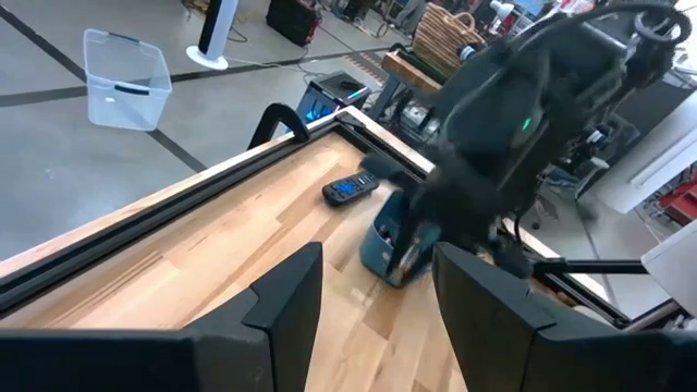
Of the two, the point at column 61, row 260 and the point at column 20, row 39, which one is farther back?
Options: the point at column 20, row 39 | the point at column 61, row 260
the point at column 20, row 39
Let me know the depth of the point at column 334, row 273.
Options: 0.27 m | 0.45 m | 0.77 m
0.45 m
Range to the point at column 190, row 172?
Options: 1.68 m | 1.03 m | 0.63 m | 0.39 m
1.68 m
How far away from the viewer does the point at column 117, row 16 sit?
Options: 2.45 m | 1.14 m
2.45 m
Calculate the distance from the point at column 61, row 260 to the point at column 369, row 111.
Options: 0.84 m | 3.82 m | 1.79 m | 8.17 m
1.79 m
